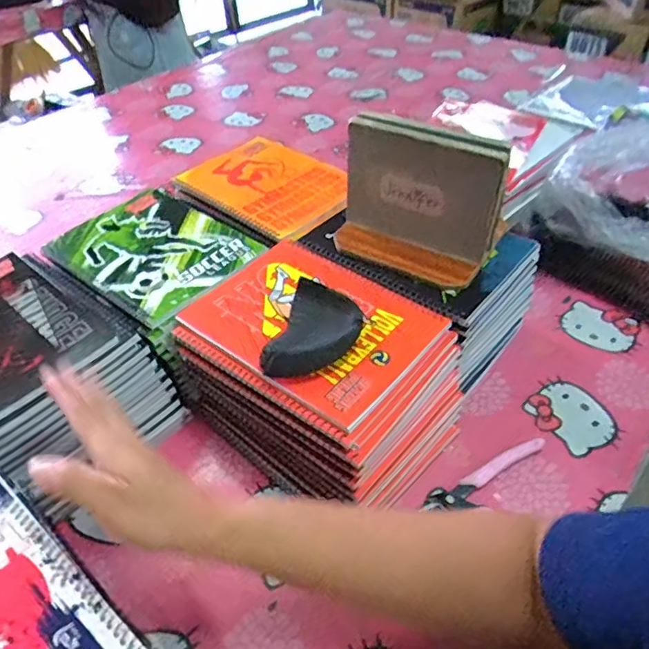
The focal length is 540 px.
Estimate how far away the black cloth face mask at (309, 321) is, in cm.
44.6
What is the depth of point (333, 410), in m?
0.44
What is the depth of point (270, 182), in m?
0.65
